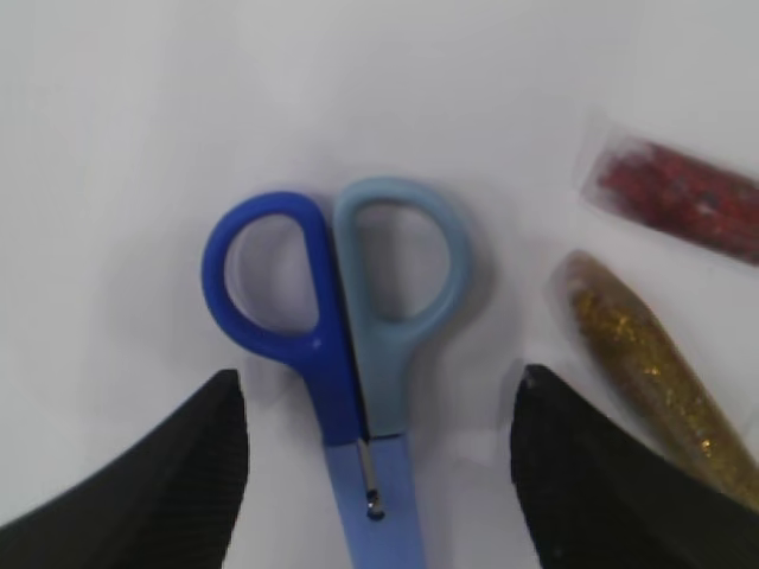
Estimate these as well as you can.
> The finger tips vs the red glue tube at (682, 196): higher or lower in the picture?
Lower
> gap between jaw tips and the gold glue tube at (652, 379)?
54 mm
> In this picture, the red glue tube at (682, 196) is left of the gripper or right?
Right
